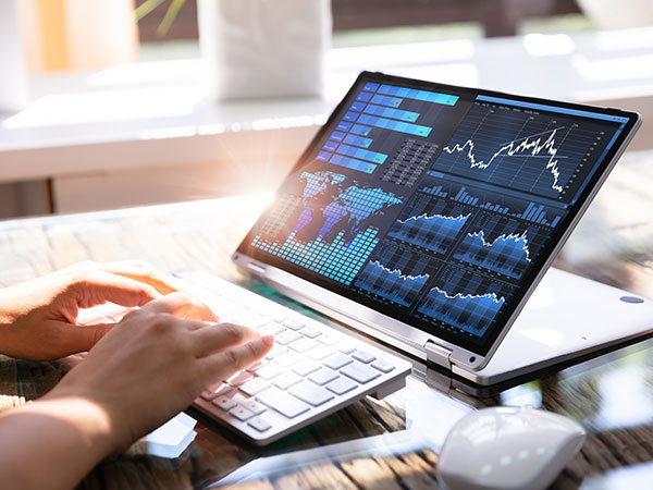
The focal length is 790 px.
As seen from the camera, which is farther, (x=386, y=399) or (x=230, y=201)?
(x=230, y=201)

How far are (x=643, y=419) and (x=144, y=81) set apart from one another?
1610 millimetres

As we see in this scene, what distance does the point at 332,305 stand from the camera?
31.6 inches

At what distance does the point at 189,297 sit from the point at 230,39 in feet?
3.75

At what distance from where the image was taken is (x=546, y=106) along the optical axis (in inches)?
29.8

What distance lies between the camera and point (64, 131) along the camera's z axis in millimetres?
1550

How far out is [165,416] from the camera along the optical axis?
23.4 inches

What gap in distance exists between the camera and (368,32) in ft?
21.0

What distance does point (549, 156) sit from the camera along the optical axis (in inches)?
28.5

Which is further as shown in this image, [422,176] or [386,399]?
[422,176]

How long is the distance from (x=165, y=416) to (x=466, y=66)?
155 cm

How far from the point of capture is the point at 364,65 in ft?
6.83

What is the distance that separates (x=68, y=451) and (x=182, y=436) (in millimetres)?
100

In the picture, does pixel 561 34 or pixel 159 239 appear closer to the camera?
pixel 159 239

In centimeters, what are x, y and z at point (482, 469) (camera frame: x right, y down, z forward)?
(10, 14, 50)

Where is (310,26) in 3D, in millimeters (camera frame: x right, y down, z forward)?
(-35, -484, 1761)

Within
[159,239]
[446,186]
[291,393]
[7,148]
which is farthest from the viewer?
[7,148]

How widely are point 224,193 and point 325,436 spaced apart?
1099mm

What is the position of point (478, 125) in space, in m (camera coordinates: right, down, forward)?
(0.15, -0.12, 0.79)

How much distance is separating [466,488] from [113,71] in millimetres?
1772

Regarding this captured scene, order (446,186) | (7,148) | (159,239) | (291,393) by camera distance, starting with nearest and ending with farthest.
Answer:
(291,393) < (446,186) < (159,239) < (7,148)

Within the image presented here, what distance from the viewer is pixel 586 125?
72 cm

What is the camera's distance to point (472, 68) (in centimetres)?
195
